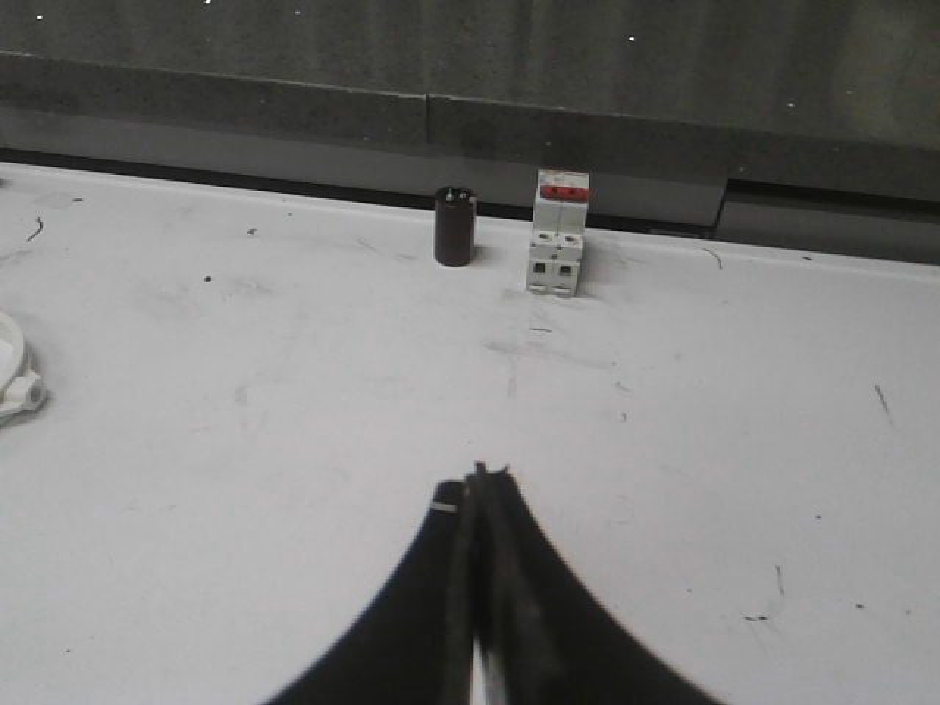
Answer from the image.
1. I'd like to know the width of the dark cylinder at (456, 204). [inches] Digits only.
1.1
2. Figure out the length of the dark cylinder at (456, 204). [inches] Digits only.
2.3
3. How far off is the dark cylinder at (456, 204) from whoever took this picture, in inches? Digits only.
19.7
